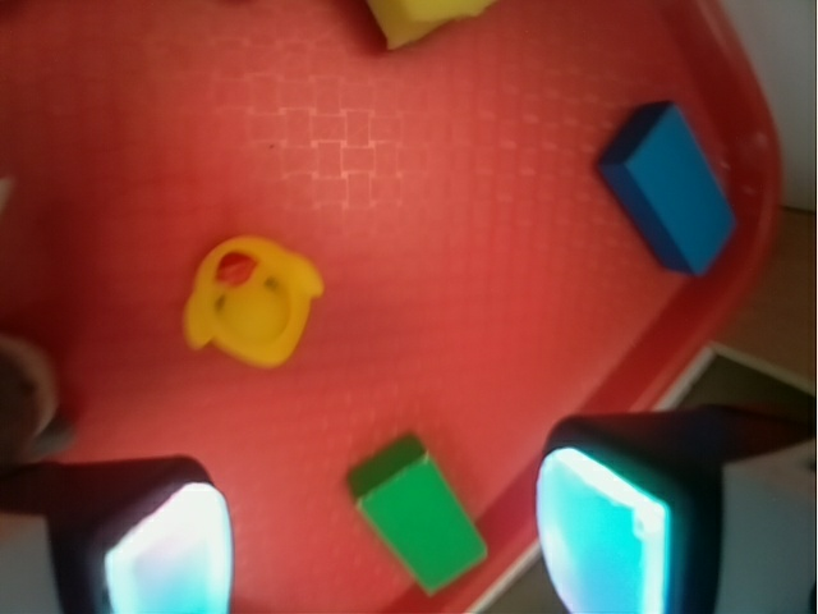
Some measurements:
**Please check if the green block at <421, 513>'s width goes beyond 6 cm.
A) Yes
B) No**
B

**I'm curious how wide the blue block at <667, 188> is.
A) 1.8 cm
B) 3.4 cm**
B

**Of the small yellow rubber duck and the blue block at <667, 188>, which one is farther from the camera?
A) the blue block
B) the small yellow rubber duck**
A

